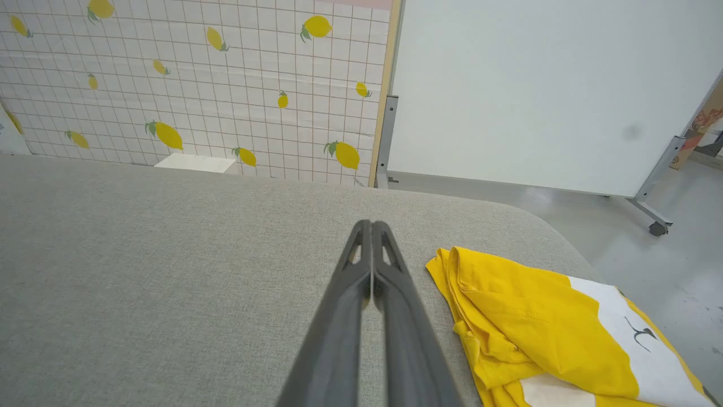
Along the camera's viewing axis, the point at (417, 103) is 95.9 cm out.
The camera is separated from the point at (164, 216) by 31.8 cm.
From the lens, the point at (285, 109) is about 83.5 cm away.
